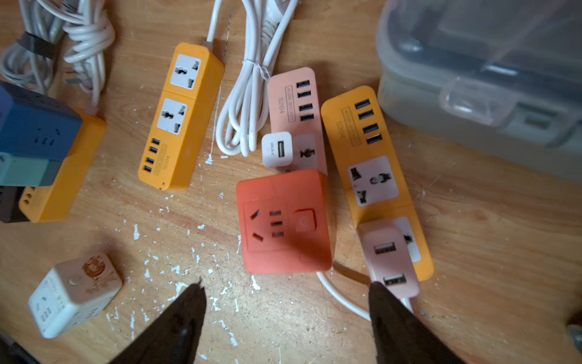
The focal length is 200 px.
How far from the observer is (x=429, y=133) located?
18.7 centimetres

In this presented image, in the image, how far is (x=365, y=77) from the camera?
212mm

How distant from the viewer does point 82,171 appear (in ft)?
0.978

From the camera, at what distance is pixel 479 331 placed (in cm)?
17.3

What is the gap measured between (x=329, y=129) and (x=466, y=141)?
0.112 m

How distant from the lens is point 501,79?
0.085 metres

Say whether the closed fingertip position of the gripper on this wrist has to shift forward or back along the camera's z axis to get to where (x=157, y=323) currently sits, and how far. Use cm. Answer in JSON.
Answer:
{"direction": "back", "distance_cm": 2.2}

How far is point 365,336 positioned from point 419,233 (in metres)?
0.110

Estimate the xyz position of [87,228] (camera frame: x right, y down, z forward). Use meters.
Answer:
(-0.289, 0.070, 0.297)

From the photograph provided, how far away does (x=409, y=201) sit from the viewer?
0.165 metres

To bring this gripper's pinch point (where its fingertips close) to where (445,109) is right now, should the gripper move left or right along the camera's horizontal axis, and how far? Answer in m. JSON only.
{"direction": "right", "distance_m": 0.076}

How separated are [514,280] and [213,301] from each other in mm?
288

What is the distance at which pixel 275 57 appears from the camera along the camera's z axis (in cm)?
22.2

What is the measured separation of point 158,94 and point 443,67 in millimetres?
315

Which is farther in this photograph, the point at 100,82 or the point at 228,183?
the point at 100,82

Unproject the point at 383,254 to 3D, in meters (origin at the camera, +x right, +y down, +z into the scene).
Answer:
(0.062, 0.045, 0.128)

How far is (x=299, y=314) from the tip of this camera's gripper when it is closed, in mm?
144

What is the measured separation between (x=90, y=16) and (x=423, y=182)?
0.455 meters

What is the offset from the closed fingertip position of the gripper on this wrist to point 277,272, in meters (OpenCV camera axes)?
(-0.006, 0.006, 0.035)

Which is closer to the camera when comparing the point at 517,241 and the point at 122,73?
the point at 517,241

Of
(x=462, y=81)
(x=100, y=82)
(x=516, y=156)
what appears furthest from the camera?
(x=100, y=82)

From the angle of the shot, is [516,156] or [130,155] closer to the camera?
[516,156]

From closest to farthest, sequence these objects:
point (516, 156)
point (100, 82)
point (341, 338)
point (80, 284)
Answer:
point (516, 156), point (341, 338), point (80, 284), point (100, 82)

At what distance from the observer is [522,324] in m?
0.166

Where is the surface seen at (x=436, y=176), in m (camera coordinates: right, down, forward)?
(0.140, -0.001, 0.189)

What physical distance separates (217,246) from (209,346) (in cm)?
10.7

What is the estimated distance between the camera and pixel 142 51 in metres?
0.291
